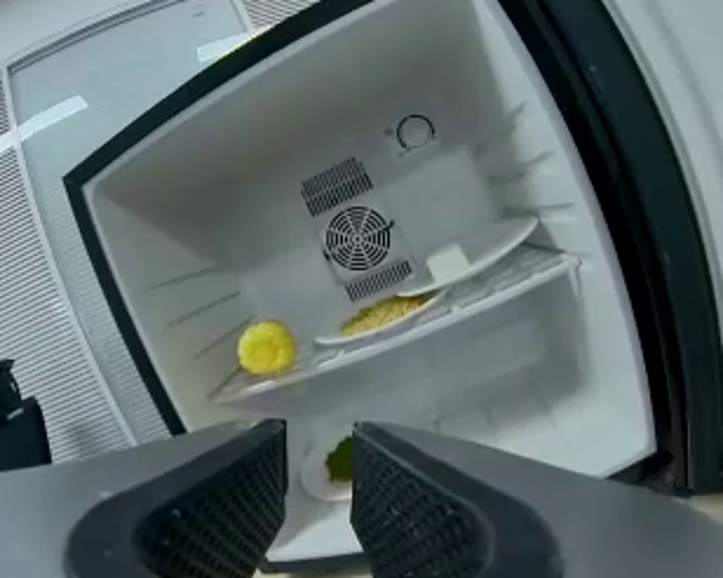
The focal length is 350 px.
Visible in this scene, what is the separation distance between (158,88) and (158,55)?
0.549 ft

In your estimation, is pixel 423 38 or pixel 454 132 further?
pixel 454 132

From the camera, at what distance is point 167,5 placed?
113.9cm

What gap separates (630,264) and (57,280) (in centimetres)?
156.9

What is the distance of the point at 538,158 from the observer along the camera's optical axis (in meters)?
0.25

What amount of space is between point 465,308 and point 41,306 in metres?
1.51

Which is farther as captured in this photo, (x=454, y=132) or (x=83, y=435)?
(x=83, y=435)

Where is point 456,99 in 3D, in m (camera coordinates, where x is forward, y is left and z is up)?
(0.350, -0.107, 0.202)

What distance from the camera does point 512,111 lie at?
24.8cm

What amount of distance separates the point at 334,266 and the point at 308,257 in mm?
38

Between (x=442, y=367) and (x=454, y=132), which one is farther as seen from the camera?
(x=442, y=367)

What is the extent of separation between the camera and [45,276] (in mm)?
1044

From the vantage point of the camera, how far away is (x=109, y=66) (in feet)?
3.56

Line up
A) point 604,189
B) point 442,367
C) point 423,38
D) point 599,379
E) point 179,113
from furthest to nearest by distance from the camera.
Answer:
point 442,367, point 599,379, point 423,38, point 179,113, point 604,189

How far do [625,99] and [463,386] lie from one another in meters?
0.38

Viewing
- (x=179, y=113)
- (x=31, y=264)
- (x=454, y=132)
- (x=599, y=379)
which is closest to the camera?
(x=179, y=113)

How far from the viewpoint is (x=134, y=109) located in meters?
1.13

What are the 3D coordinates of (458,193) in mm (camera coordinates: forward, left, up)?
(420, -120, 114)

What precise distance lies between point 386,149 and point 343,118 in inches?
2.58

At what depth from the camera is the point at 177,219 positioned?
1.205ft

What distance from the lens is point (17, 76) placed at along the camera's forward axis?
955 mm

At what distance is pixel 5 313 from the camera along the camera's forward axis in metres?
1.00

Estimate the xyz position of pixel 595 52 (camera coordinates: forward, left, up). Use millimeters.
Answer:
(153, -131, 123)
